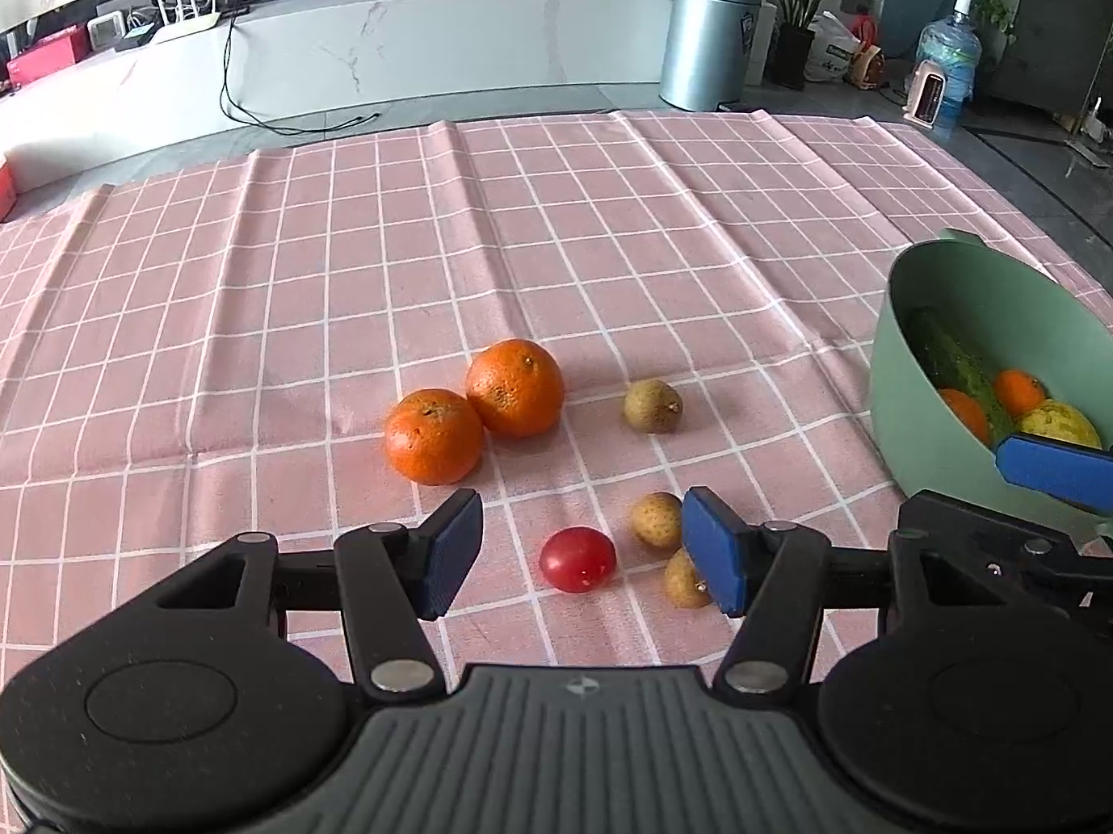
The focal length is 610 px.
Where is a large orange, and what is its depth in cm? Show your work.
Position in the image: (513, 381)
Edges: (491, 347), (543, 431)
Size in the image = √((543 − 491)² + (431 − 347)²) = 99 px
Actual size ≈ 4.5 cm
Depth = focal length × actual size ÷ size in the image = 610 × 4.5 ÷ 99 = 27.7 cm
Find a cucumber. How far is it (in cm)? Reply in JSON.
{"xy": [948, 362], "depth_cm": 28.1}
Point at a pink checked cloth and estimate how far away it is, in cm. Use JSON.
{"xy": [167, 366], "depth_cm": 29.2}
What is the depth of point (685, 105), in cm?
162.1
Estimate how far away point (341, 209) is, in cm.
41.3
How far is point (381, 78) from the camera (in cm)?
146.6
